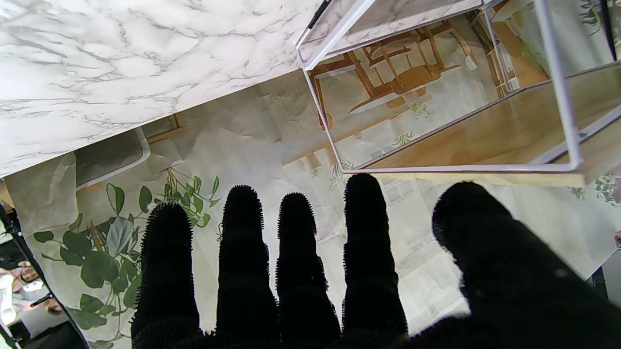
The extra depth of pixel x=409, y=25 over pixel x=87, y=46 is 11.3 inches.
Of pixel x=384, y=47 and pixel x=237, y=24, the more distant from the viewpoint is pixel x=384, y=47.
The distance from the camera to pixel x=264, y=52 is 12.6 inches.
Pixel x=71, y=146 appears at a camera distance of 14.4 inches.
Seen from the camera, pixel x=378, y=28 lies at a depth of 16.1 inches.
